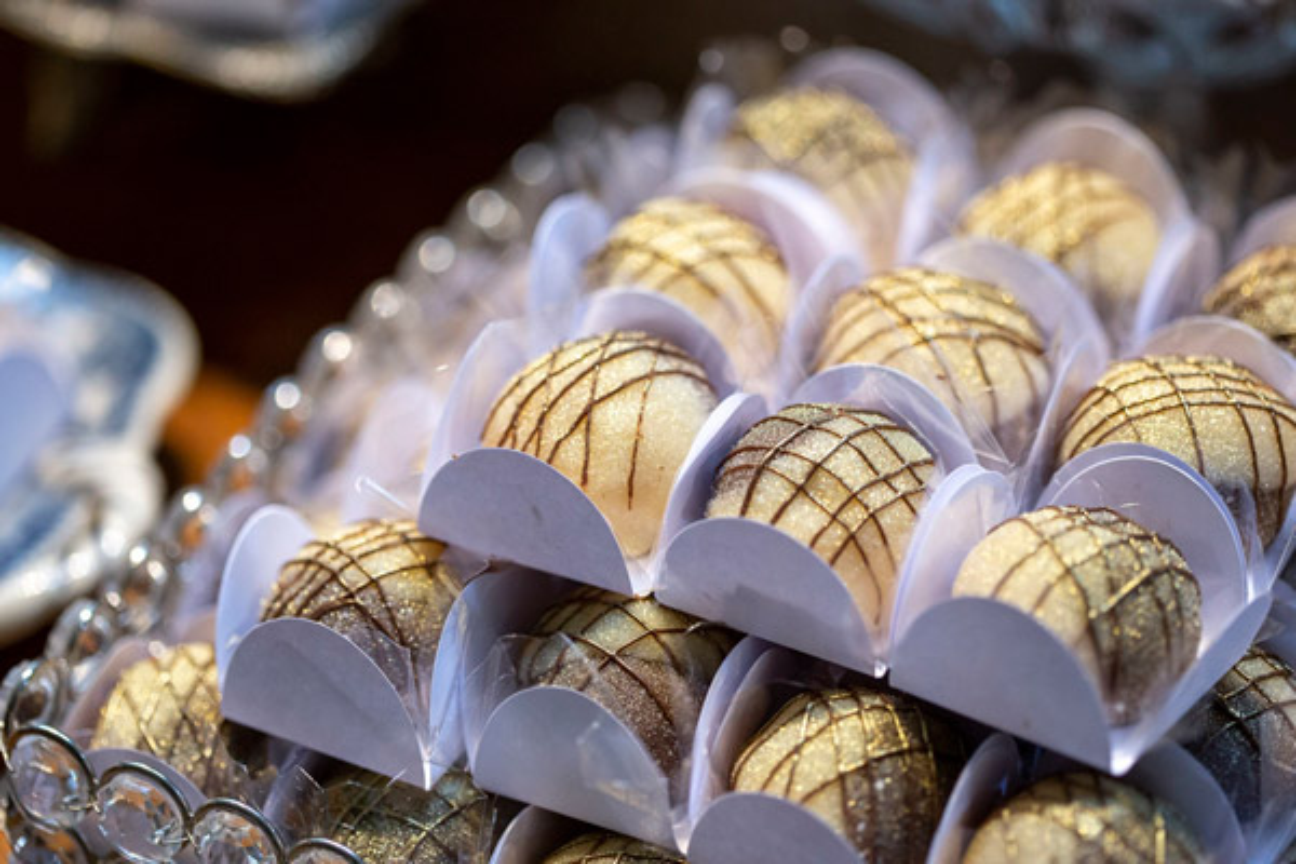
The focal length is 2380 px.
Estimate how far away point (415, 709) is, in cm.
31.8
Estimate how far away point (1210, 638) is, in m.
0.306
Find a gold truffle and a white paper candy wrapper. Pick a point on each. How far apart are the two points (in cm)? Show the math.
Gold truffle: at (1096, 597), depth ≈ 29.4 cm
White paper candy wrapper: at (1035, 662), depth ≈ 28.9 cm
Offset across the image ≈ 1.1 cm
Depth offset = 29.4 - 28.9 = 0.5 cm
Distance = √(offset across the image² + depth offset²) = √(1.1² + 0.5²) = 1.2 cm
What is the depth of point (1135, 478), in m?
0.315
